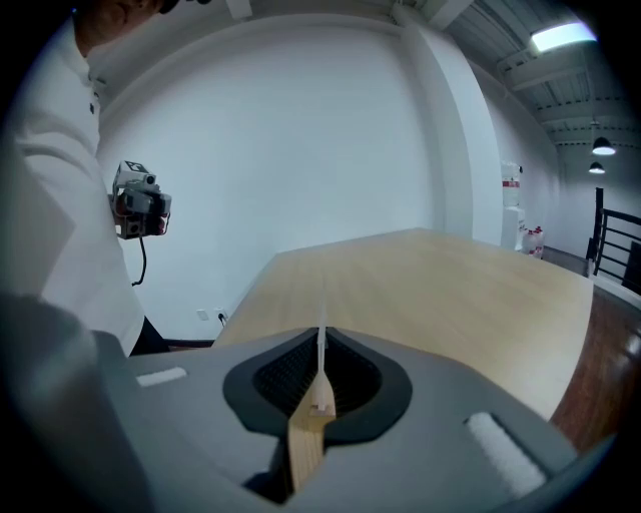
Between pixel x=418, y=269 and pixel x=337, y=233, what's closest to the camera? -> Pixel x=418, y=269.
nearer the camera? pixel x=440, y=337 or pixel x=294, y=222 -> Pixel x=440, y=337.
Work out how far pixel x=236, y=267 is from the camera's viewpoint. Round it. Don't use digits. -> Ninety-five centimetres.
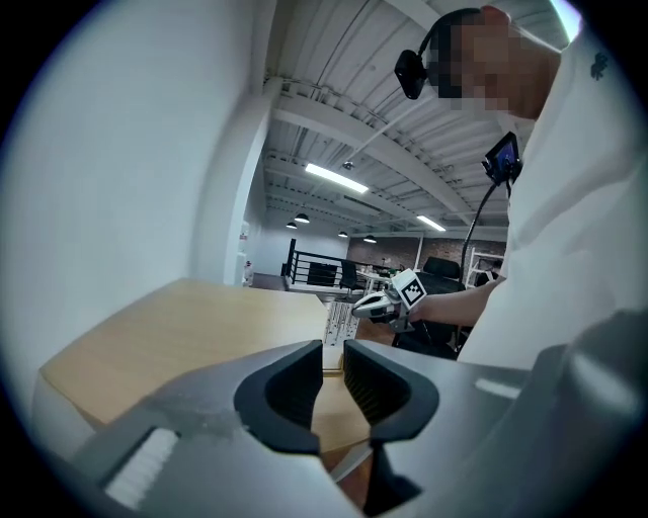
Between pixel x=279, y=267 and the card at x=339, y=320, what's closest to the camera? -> The card at x=339, y=320.
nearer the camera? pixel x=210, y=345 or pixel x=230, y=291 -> Pixel x=210, y=345.
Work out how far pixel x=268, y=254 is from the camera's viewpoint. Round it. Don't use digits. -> Four hundred seventy-nine centimetres.
